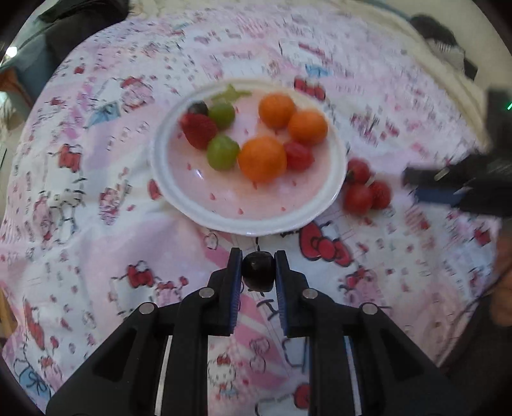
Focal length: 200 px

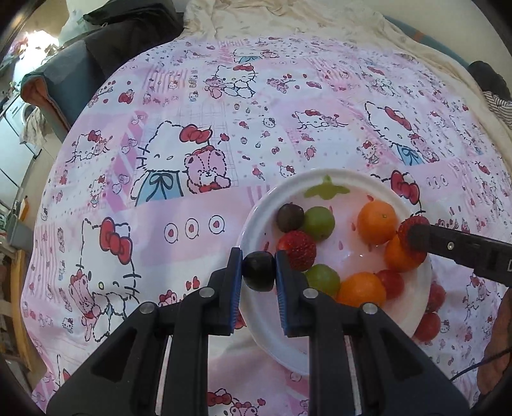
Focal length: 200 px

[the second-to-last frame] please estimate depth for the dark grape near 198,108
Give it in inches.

7.5 in

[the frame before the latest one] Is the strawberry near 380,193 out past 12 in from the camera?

no

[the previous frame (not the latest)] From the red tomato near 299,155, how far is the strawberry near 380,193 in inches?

3.6 in

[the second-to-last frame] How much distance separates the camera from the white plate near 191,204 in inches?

6.1 in

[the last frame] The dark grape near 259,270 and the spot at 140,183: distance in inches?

6.1 in

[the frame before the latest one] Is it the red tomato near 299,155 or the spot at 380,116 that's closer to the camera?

the red tomato near 299,155

